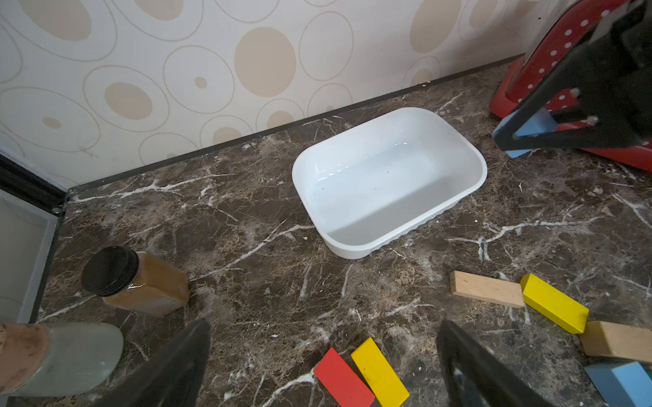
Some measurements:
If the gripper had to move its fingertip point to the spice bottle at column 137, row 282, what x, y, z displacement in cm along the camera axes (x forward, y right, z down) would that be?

(12.7, -18.3, 2.2)

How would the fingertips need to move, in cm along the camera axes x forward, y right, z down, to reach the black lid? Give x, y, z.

(11.4, -19.7, 0.9)

